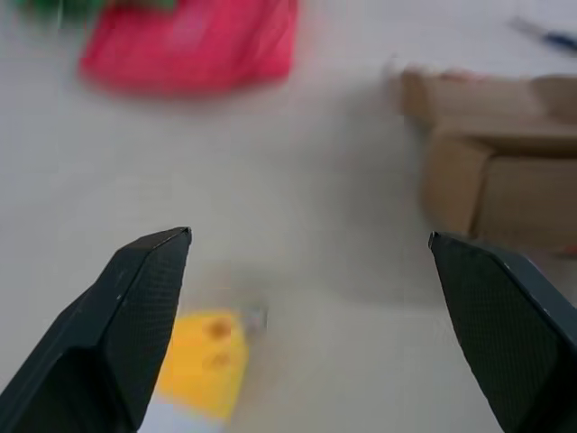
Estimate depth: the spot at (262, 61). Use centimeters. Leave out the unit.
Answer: 33.6
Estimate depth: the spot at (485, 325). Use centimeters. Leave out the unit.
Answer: 7.5
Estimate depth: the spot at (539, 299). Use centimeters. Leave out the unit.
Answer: 6.2
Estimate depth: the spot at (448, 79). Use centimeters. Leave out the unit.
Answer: 33.2
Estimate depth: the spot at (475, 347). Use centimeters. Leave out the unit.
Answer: 7.8
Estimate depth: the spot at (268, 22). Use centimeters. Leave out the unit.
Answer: 37.3
